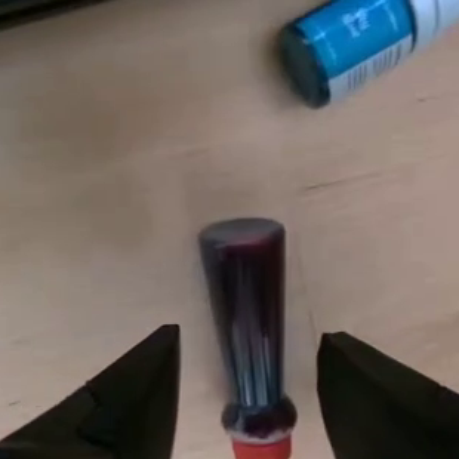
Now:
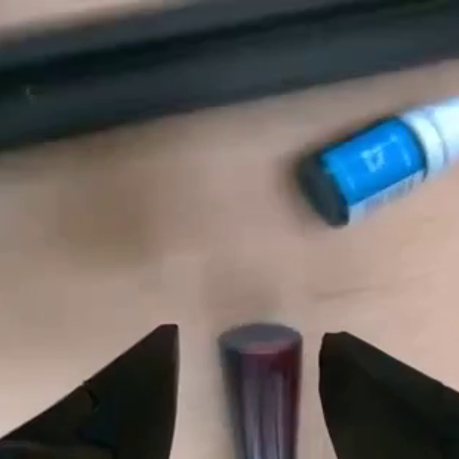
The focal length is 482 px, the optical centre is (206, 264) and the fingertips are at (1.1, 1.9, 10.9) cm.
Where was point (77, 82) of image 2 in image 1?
out of view
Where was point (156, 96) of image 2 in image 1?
out of view
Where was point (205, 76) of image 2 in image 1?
out of view
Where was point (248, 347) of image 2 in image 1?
[227, 239]
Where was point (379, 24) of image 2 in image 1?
out of view
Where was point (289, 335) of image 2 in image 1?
[270, 226]
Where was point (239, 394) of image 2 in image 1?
[224, 302]
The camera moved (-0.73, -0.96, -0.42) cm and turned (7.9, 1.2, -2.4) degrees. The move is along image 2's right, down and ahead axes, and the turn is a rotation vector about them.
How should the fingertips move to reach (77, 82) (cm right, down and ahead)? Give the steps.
Same point in image 1: out of view, so can't triangulate
Depth by eye ≈ 9.3 cm
Right of the camera = (x − centre x) × depth / focal length = (77 − 206) × 9.3 / 482 = -2.5 cm
Down from the camera = (y − centre y) × depth / focal length = (82 − 264) × 9.3 / 482 = -3.5 cm
From the fingertips = (right, down, depth) − fingertips = (-2.5, -3.5, 9.3) − (1.1, 1.9, 10.9) = (-3.6, -5.4, -1.6) cm
Would closing now pinch that exact spot? no
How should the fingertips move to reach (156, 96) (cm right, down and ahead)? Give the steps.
Same point in image 1: out of view, so can't triangulate
Depth by eye ≈ 9.5 cm
Right of the camera = (x − centre x) × depth / focal length = (156 − 206) × 9.5 / 482 = -1.0 cm
Down from the camera = (y − centre y) × depth / focal length = (96 − 264) × 9.5 / 482 = -3.3 cm
From the fingertips = (right, down, depth) − fingertips = (-1.0, -3.3, 9.5) − (1.1, 1.9, 10.9) = (-2.1, -5.2, -1.4) cm
Would closing now pinch that exact spot? no
